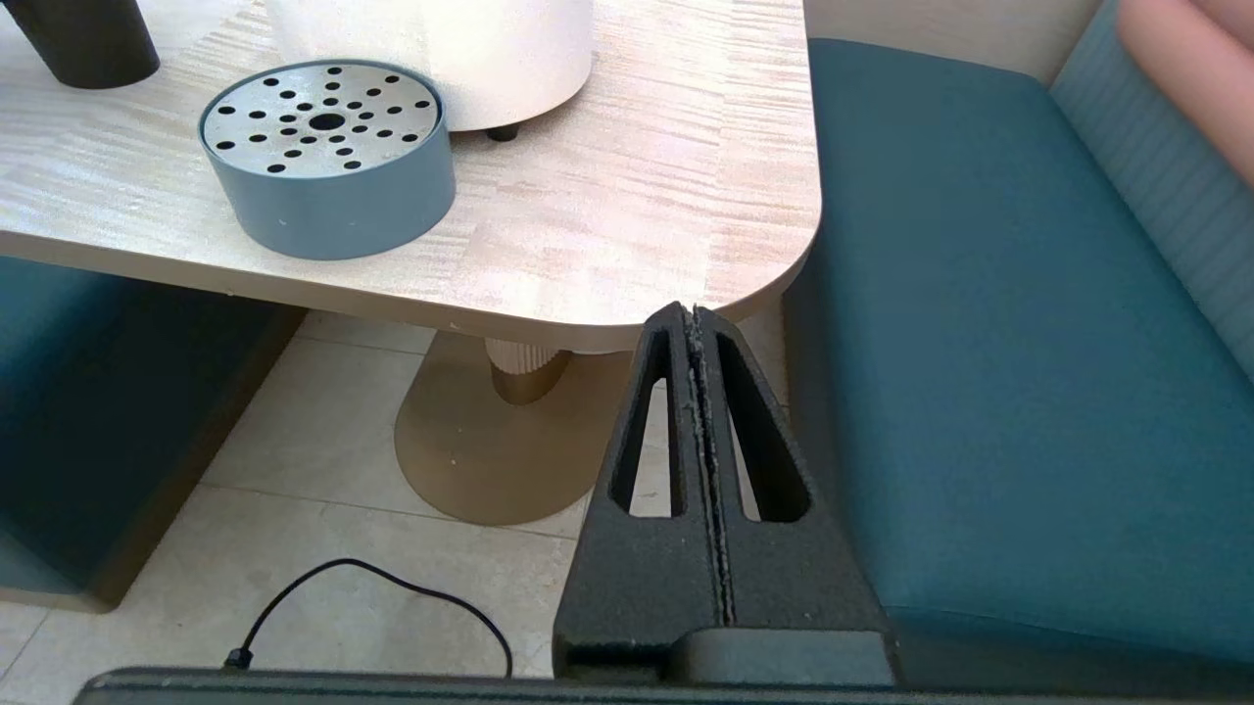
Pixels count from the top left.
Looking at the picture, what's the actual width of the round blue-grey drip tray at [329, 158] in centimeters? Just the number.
11.2
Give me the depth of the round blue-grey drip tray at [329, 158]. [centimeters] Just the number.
30.4
